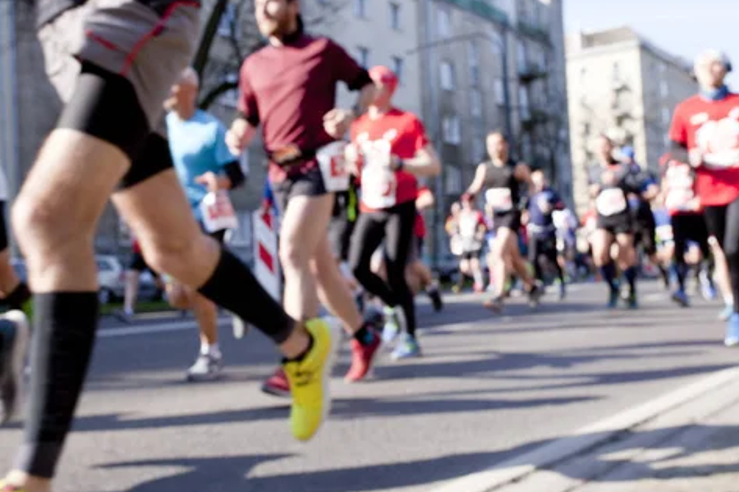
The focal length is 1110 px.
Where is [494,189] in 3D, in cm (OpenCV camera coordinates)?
(134, -60, 1188)

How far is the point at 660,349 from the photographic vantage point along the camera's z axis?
759cm

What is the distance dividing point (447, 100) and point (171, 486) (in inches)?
2061

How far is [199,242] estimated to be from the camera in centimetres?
315

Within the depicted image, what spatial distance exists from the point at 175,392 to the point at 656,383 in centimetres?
259

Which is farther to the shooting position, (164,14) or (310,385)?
(310,385)

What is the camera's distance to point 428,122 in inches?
2095

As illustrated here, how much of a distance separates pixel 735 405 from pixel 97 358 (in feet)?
17.4

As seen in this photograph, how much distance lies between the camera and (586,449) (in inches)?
149

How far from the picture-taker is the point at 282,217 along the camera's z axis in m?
5.37

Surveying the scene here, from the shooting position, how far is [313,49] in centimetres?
549

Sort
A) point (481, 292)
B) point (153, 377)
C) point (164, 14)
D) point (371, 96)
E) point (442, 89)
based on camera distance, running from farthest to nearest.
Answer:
point (442, 89) > point (481, 292) > point (153, 377) > point (371, 96) > point (164, 14)

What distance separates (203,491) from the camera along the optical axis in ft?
11.5

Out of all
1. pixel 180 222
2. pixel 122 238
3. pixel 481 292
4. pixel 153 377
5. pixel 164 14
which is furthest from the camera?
pixel 122 238

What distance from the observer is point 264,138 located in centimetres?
560

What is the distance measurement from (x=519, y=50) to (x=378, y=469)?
62.8m

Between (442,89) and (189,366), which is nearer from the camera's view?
(189,366)

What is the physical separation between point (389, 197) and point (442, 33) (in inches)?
1939

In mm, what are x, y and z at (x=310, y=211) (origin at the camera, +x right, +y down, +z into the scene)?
(-278, -161, 5173)

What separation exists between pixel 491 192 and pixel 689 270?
904 cm

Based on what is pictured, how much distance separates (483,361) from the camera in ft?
24.0

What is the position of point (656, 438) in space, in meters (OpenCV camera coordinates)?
(1.01, 0.67, 3.89)
